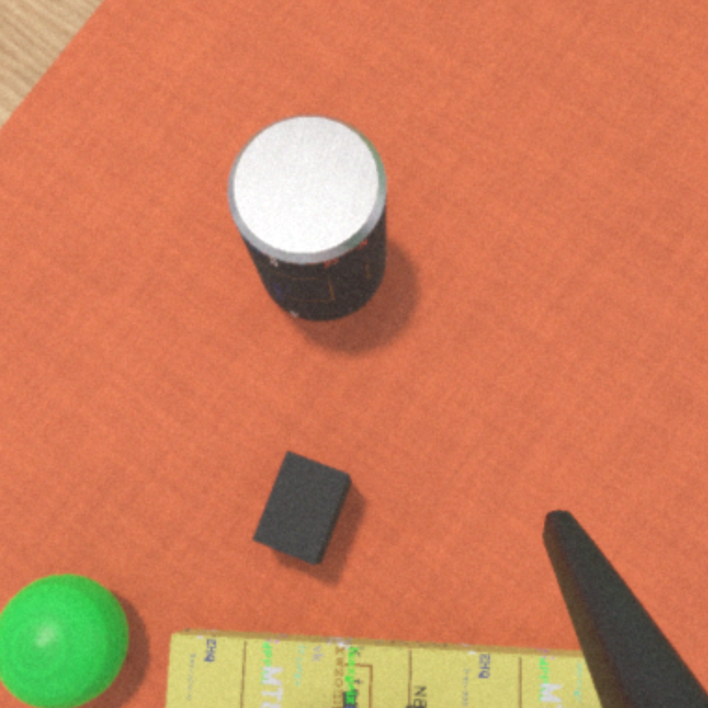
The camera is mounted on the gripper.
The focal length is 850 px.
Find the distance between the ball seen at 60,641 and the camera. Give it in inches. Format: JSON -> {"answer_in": 15.4}
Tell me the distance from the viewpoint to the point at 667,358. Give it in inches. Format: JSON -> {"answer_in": 18.8}
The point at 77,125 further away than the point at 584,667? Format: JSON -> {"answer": true}
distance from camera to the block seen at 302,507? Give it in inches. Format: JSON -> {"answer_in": 16.3}
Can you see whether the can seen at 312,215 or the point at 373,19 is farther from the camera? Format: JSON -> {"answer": "point at 373,19"}
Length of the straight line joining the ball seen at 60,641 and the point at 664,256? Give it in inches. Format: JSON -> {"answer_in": 15.0}
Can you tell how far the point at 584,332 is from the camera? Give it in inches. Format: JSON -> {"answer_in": 19.0}
